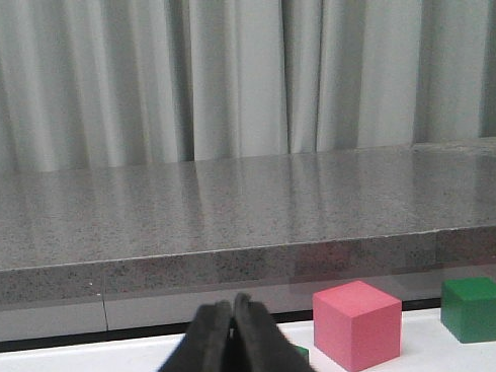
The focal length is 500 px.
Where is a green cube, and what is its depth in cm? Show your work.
Position in the image: (476, 306)
Endpoints: (476, 278), (476, 342)
Apparent size = 342 - 278 = 64 px
Actual size ≈ 6.6 cm
Depth = focal length · actual size / apparent size = 500 · 6.6 / 64 = 51.6 cm
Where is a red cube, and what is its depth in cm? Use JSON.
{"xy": [356, 316], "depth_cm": 45.2}
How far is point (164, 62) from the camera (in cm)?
109.0
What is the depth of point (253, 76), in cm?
110.1
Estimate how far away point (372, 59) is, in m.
1.139
